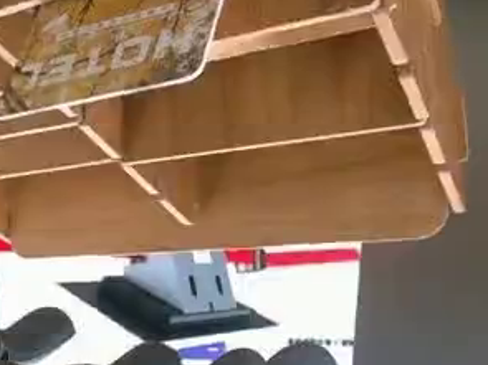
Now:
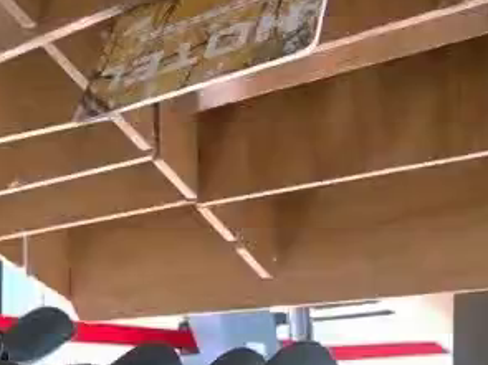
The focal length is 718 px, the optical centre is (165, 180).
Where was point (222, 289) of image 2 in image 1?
[149, 233]
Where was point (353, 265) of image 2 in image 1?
[265, 215]
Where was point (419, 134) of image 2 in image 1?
[319, 109]
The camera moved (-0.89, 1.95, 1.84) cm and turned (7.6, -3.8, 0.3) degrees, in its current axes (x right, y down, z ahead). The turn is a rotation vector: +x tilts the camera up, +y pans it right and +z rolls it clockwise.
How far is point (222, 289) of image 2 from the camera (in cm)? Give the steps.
Same point in image 1: (149, 233)
Lens distortion: small
Without the rotation = (149, 233) rotated by (-7.6, 3.8, -0.3) degrees = (197, 330)
Shift in y = 330 - 289 = 41 px
Pixels from centre = 330 - 180 = 150 px
Depth = (focal length * move down - pixels from centre * move ahead) / shift = (718 * 1.95 - 150 * 1.84) / 41 = (1400.1 - 276) / 41 = 1124.1 / 41 = 27.4 cm
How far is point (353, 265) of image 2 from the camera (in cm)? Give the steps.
Same point in image 1: (265, 215)
Lens distortion: small
Without the rotation = (265, 215) rotated by (-7.6, 3.8, -0.3) degrees = (317, 312)
Shift in y = 312 - 265 = 47 px
Pixels from centre = 312 - 180 = 132 px
Depth = (focal length * move down - pixels from centre * move ahead) / shift = (718 * 1.95 - 132 * 1.84) / 47 = (1400.1 - 242.88) / 47 = 1157.22 / 47 = 24.6 cm
